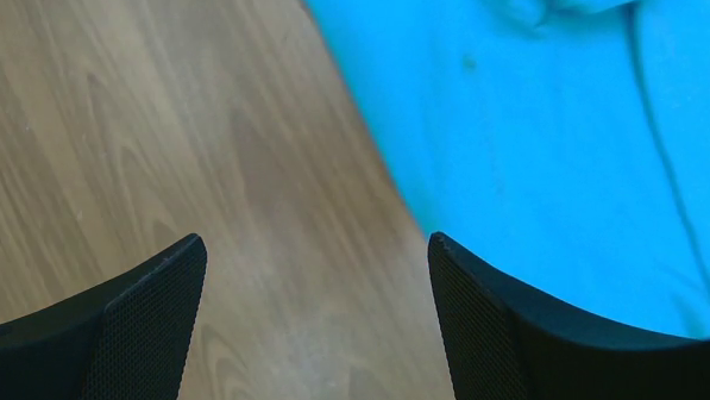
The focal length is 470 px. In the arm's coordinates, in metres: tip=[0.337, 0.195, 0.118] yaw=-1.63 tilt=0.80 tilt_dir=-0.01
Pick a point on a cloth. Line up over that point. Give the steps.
Cloth: pixel (517, 37)
Going straight down, the gripper lands at: (331, 204)
Offset right in the image ≈ 0.097 m
Offset up in the image ≈ 0.085 m
Image right, in the arm's axes = (cos(yaw), sin(yaw)) = (cos(-1.63), sin(-1.63)) = (-0.059, -0.998)
Image up, in the arm's axes = (-sin(yaw), cos(yaw)) = (0.998, -0.059)
Move = offset right × image right + offset up × image up = 0.097 × (-0.059, -0.998) + 0.085 × (0.998, -0.059) = (0.079, -0.102) m
Target = tip + move = (0.337, 0.195) + (0.079, -0.102) = (0.416, 0.093) m
Length of the move = √(0.079² + (-0.102)²) = 0.129 m
Already lined up (within 0.02 m)? 0.129 ≥ 0.02, so no
